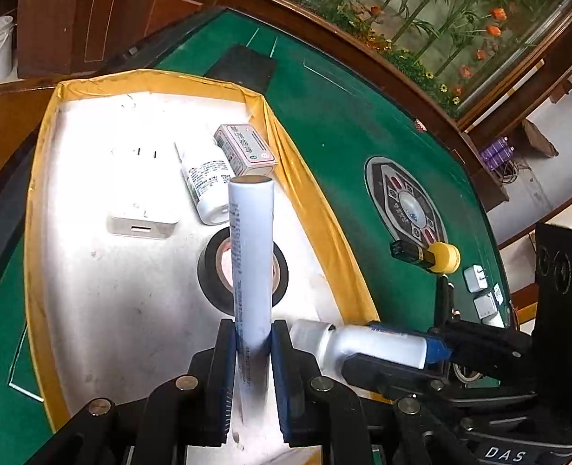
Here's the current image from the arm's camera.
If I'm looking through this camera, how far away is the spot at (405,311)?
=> 27.7 cm
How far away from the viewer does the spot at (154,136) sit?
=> 18.7 cm
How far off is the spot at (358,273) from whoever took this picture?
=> 19.0 cm
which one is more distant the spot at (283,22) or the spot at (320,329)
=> The spot at (283,22)
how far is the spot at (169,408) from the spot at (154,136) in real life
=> 18.6 cm
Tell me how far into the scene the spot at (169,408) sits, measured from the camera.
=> 6.1 cm
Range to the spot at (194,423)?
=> 6.1 cm
